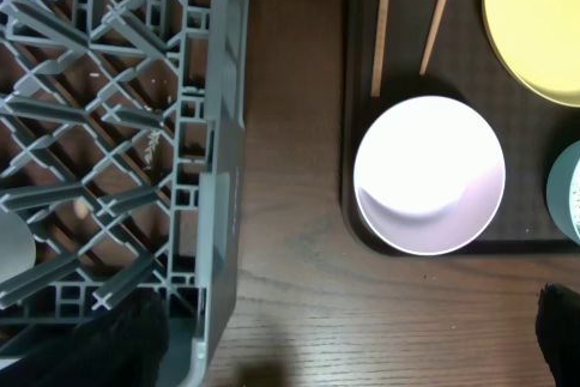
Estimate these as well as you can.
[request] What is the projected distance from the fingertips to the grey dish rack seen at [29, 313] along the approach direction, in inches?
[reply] 5.4 in
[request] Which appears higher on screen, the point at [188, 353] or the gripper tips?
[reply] The gripper tips
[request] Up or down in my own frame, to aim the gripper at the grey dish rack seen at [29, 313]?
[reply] Down
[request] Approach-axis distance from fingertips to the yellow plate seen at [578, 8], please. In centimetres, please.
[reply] 31.3 cm
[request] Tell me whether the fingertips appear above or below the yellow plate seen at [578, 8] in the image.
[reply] Below
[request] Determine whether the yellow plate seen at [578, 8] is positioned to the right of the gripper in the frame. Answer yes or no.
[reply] Yes
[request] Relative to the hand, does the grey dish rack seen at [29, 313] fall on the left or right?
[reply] Left
